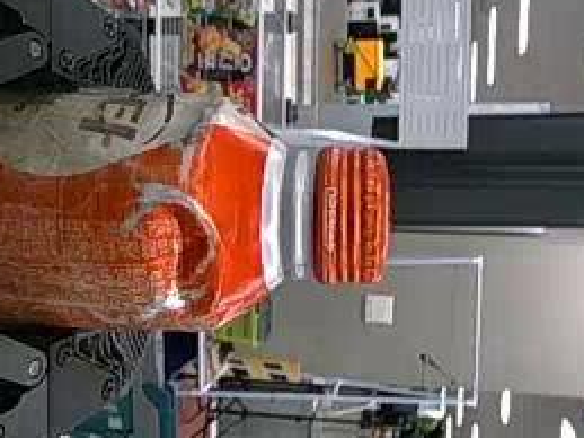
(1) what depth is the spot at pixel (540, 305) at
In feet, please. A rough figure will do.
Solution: 7 ft
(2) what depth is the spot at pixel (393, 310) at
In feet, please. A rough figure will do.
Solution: 7 ft
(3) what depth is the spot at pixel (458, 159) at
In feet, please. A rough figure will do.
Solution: 4 ft
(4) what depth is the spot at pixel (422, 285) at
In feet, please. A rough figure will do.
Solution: 7 ft
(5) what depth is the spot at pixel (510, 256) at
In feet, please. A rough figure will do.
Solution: 7 ft
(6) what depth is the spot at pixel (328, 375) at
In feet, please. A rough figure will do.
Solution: 7 ft
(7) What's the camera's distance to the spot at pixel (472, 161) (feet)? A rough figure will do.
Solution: 4 ft
